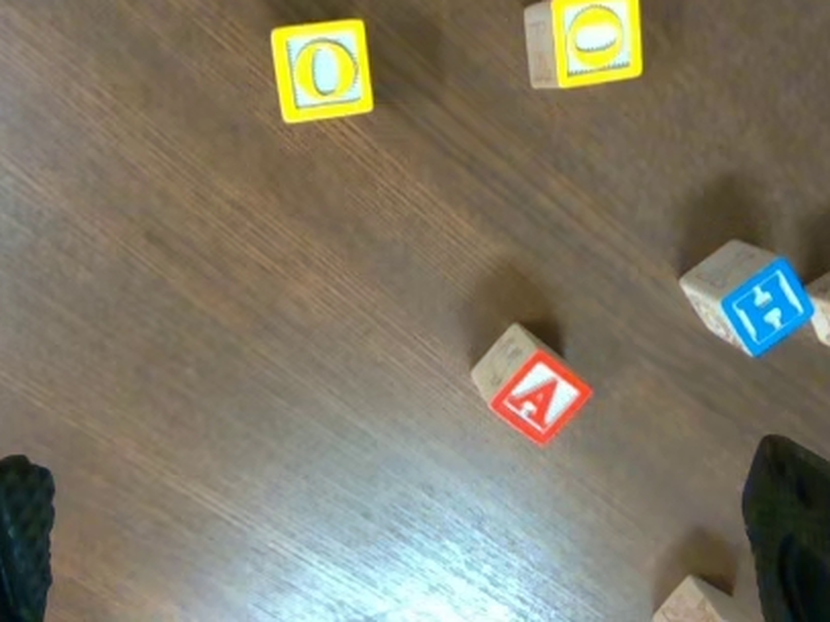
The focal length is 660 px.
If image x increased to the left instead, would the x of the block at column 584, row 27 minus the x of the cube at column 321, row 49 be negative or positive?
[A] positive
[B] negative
B

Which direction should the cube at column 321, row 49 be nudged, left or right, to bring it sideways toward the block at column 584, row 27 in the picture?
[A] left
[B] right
B

